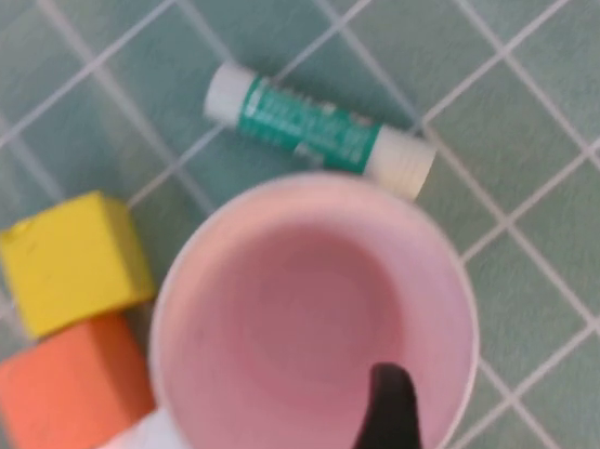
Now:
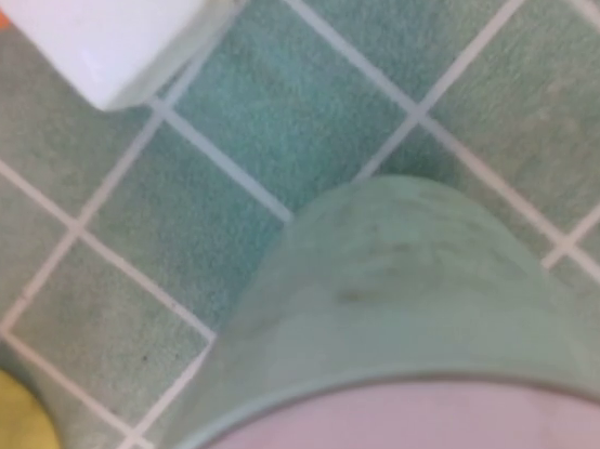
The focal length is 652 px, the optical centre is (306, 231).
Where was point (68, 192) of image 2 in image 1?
out of view
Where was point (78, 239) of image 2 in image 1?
out of view
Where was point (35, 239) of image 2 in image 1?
out of view
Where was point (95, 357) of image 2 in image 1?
out of view
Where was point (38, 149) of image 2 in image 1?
out of view
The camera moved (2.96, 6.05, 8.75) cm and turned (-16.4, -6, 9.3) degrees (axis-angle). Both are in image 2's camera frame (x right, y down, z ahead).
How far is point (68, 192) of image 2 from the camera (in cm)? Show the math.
Same point in image 1: out of view, so can't triangulate
Depth by eye ≈ 19.3 cm
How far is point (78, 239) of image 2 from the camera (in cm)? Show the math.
Same point in image 1: out of view, so can't triangulate
Depth by eye ≈ 19.7 cm
